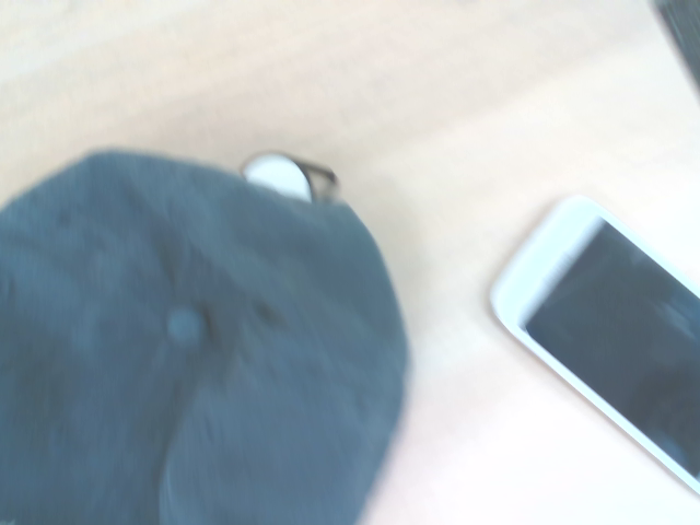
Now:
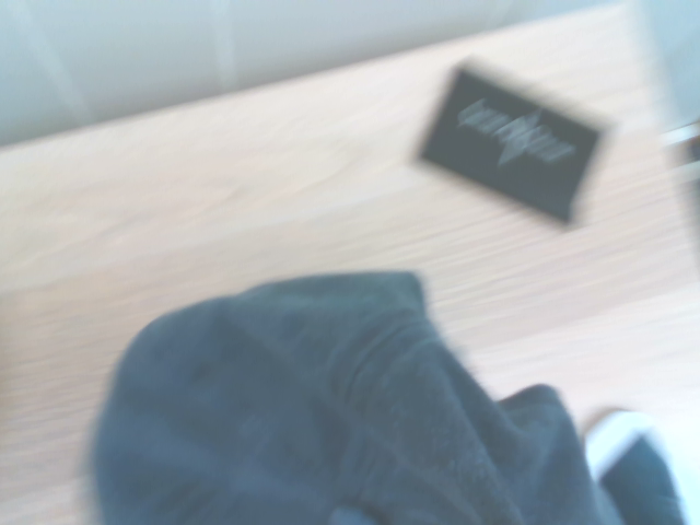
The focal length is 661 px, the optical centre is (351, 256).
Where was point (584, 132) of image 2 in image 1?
out of view
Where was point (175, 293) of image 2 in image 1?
[49, 119]
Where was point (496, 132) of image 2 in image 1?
out of view
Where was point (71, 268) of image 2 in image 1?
out of view
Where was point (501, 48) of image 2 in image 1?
out of view
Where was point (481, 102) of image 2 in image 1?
out of view
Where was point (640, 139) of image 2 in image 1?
out of view
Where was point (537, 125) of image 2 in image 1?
out of view
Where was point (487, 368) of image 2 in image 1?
[414, 157]
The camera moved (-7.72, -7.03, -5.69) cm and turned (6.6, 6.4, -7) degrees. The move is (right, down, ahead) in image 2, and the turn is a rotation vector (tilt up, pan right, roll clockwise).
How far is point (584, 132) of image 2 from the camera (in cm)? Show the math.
Match in image 1: out of view, so can't triangulate
Estimated depth: about 41.1 cm
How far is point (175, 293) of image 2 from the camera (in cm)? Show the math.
Match in image 1: (49, 119)
Lens distortion: small
Corrected for the turn = (49, 119) rotated by (-6.6, -6.4, 7) degrees = (-22, 150)
Parallax in x = -22 - 175 = -197 px
Pixels from centre = -22 - 351 = -373 px
Depth = (focal length * move right - pixels from centre * move ahead) / parallax = (661 * (-7.72) - (-373) * (-5.69)) / (-197) = (-5102.92 - 2122.37) / (-197) = -7225.29 / (-197) = 36.7 cm
